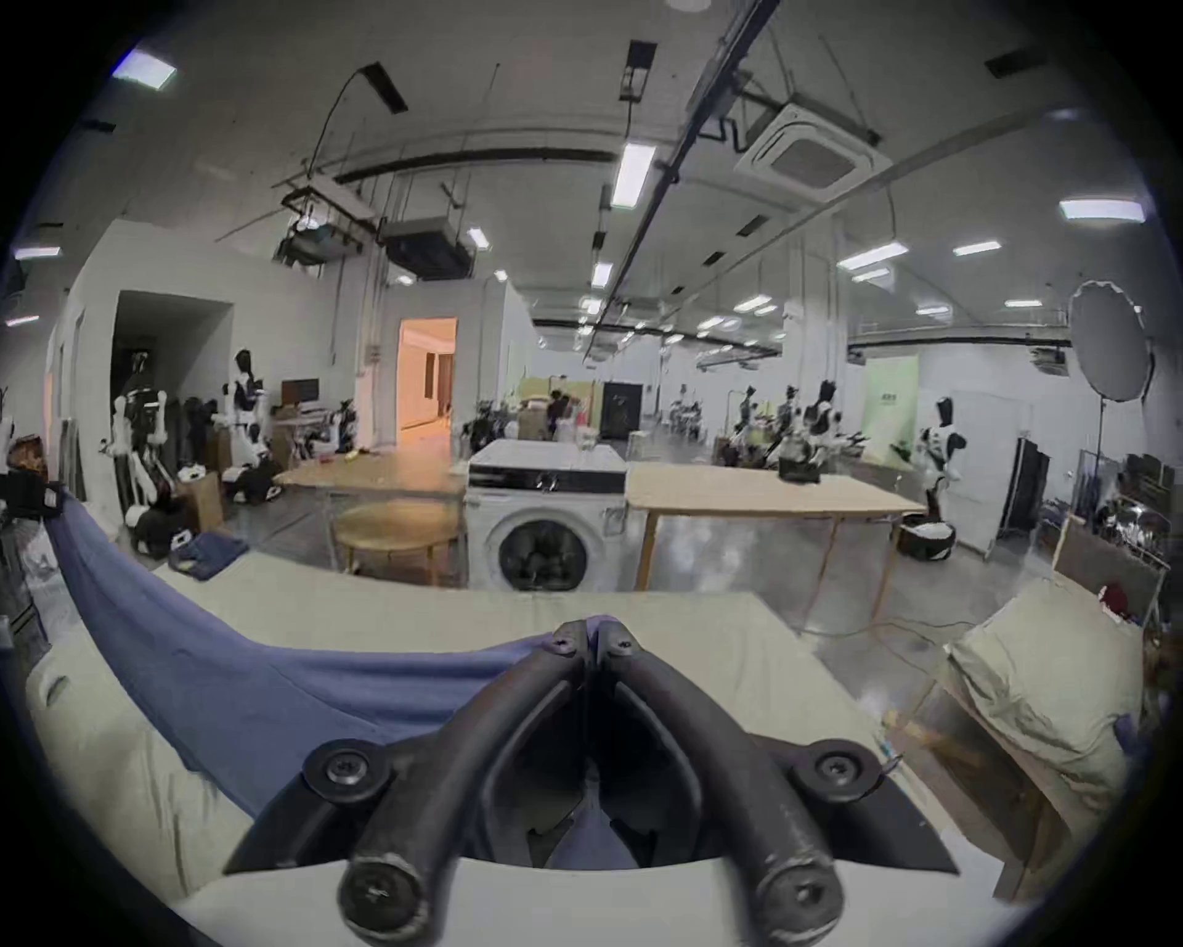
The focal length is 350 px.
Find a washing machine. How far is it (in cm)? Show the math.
Position in the image: (544, 504)
Edges: (465, 513), (625, 518)
Apparent span = sqrt((625 - 465)^2 + (518 - 513)^2) = 160 px
Physical span: about 58.8 cm
Distance from the camera = focal length * physical span / apparent span = 350 * 58.8 / 160 = 128.6 cm
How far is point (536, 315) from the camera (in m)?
8.326
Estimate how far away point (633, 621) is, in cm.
81.2
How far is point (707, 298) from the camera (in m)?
7.914
